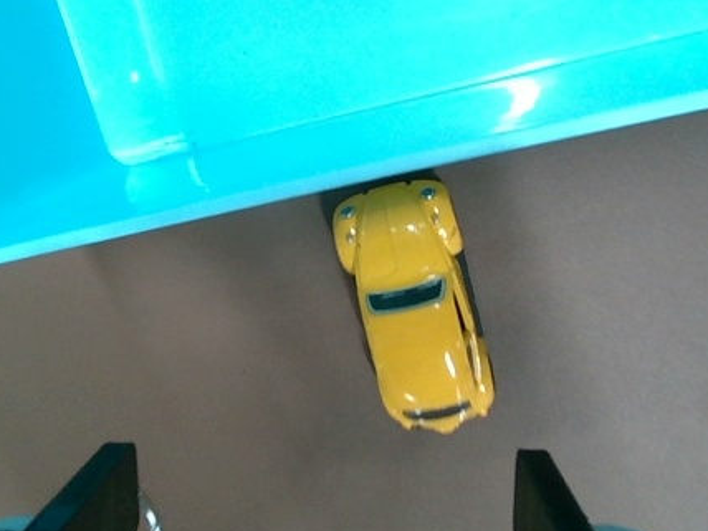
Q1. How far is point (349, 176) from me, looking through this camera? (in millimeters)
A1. 165 mm or so.

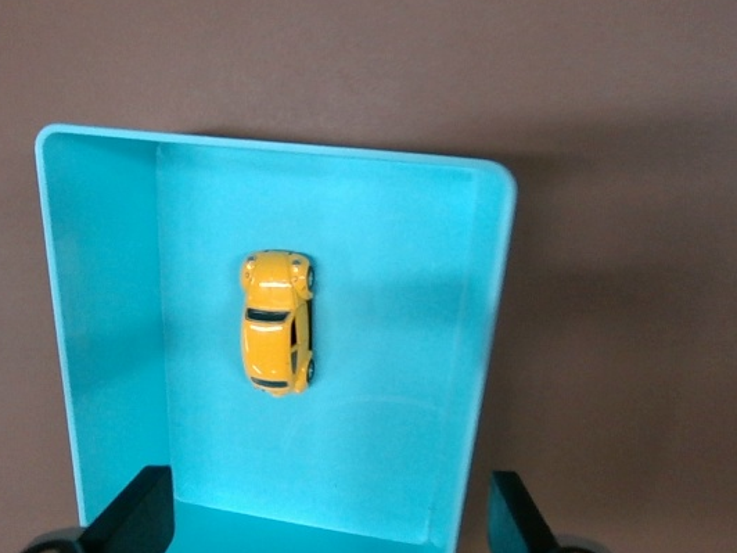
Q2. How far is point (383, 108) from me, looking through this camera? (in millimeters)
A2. 343 mm or so.

